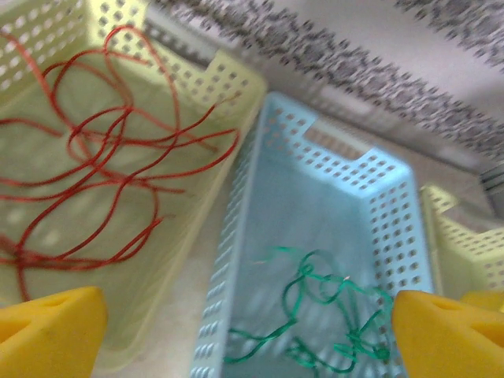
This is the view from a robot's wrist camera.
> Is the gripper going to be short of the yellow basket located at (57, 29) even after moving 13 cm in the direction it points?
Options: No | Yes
Yes
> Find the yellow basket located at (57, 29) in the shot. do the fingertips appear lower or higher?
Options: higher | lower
lower
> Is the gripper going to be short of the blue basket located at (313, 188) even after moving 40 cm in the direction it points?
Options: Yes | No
No
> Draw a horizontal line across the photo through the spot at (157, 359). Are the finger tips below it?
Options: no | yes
no
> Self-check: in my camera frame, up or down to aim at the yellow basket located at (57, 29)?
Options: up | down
up
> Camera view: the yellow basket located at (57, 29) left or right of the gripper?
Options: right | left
left
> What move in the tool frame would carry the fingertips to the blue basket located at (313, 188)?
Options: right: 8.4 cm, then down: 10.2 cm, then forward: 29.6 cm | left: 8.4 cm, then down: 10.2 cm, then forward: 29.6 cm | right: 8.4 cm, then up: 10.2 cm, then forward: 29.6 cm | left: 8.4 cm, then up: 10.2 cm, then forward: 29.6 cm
right: 8.4 cm, then down: 10.2 cm, then forward: 29.6 cm
